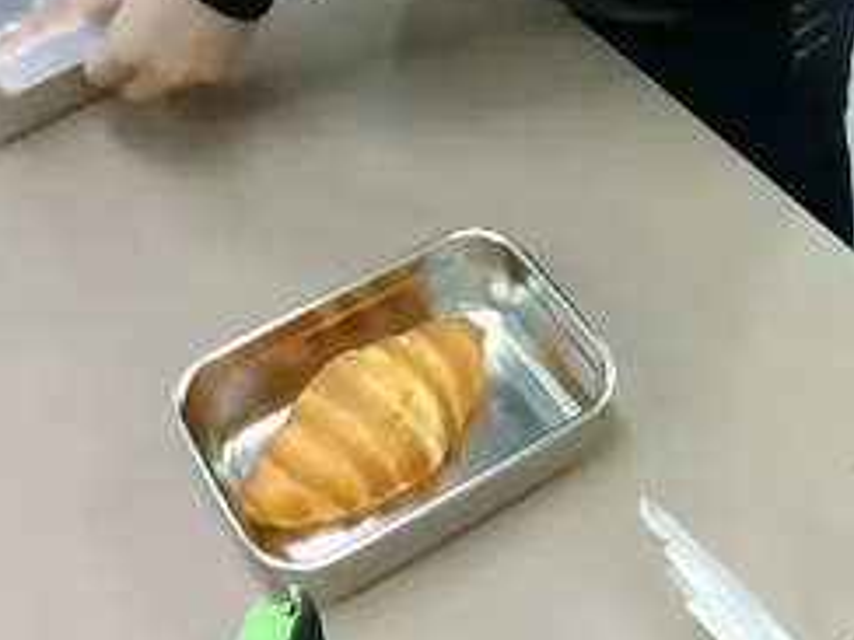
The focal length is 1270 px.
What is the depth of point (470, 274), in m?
0.641
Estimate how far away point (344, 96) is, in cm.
76.5
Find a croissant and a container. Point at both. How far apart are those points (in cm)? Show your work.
Croissant: pixel (376, 428), depth ≈ 56.4 cm
Container: pixel (537, 424), depth ≈ 61.2 cm
Difference in the image plane ≈ 7.2 cm
Depth difference = 61.2 - 56.4 = 4.8 cm
Distance = sqrt(difference in the image plane^2 + depth difference^2) = sqrt(7.2^2 + 4.8^2) = 8.7 cm
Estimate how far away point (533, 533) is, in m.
0.576
